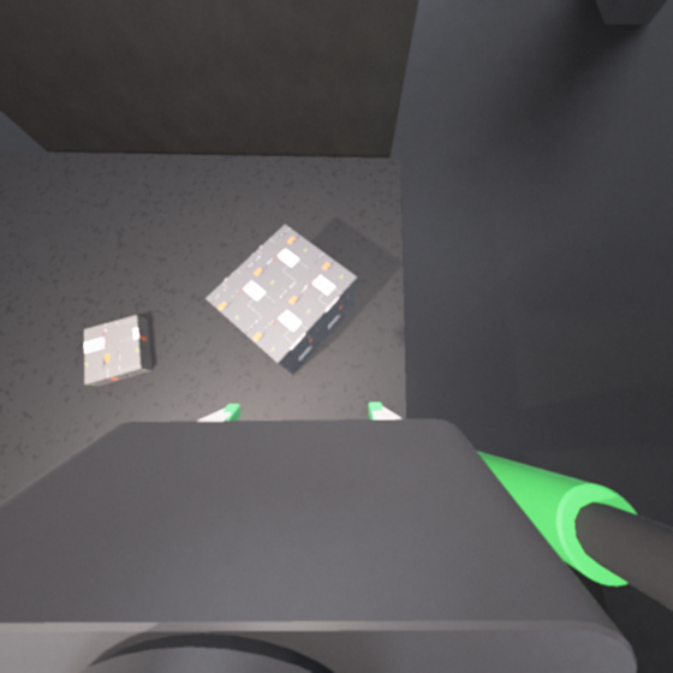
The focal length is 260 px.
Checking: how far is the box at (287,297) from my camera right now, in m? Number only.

0.279

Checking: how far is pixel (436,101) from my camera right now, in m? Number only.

1.546

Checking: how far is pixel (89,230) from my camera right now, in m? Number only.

0.417

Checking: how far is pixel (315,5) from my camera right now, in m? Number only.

0.421

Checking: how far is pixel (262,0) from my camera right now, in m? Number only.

0.419

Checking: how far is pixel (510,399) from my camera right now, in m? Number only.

1.039

